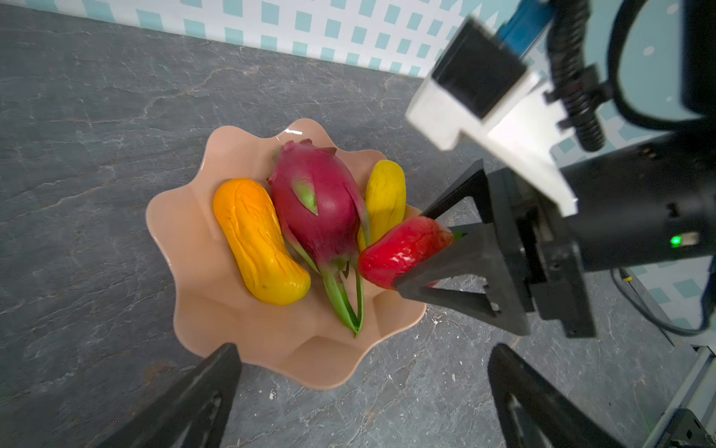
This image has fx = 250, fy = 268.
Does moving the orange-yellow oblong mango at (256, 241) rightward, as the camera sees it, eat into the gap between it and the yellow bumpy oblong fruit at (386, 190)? yes
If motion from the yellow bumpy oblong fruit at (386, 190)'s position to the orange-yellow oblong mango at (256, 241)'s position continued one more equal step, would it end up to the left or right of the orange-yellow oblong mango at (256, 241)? left
